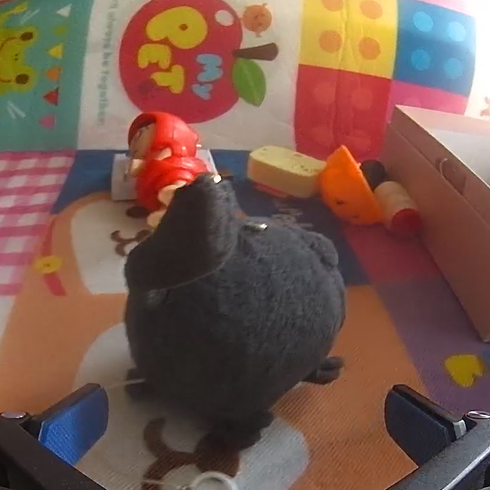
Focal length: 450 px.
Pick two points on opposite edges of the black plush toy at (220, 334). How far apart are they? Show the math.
Physical size ~ 7.6 cm
Opposite edges: (175, 406), (290, 226)
Size in pixels = sqrt((290 - 175)**2 + (406 - 226)**2) = 214 px
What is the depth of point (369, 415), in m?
0.178
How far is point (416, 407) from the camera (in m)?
0.113
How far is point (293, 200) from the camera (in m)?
0.321
